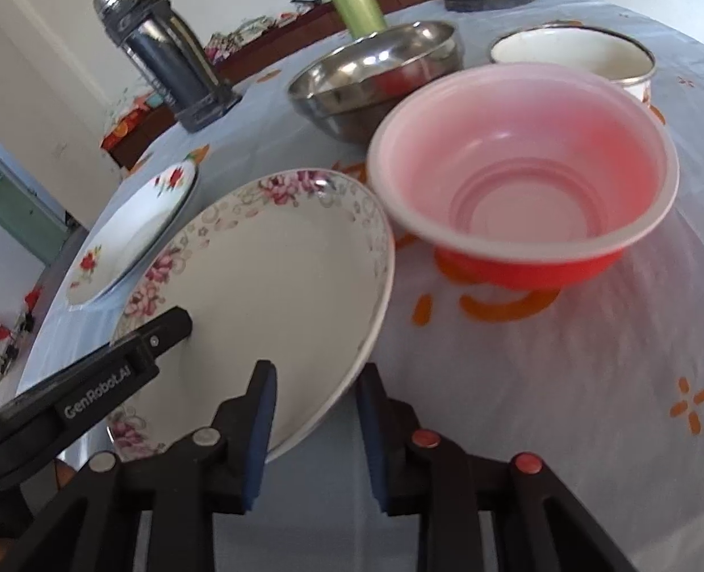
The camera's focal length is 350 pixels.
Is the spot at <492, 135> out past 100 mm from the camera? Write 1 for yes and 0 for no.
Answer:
1
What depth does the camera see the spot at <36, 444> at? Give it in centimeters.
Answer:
About 6 cm.
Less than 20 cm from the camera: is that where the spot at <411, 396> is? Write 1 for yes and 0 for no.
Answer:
1
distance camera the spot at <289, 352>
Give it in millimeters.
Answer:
About 147 mm.
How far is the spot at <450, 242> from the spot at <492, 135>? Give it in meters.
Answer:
About 0.09 m.
